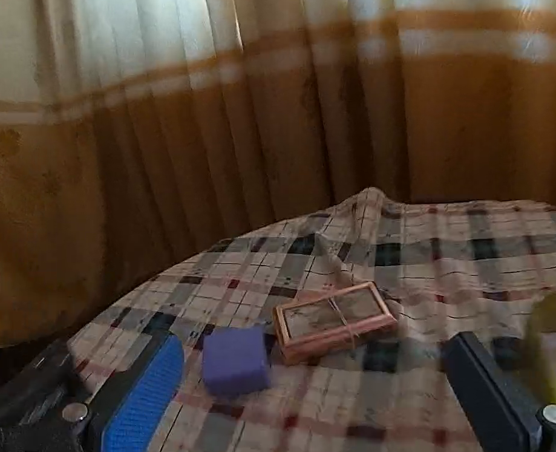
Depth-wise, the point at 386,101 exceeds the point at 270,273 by 217 mm.
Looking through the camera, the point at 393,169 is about 562 mm away.
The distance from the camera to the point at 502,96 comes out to 406 mm.
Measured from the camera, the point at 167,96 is 830 mm away.
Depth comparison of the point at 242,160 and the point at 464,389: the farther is the point at 242,160.
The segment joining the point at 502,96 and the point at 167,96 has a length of 718 mm.
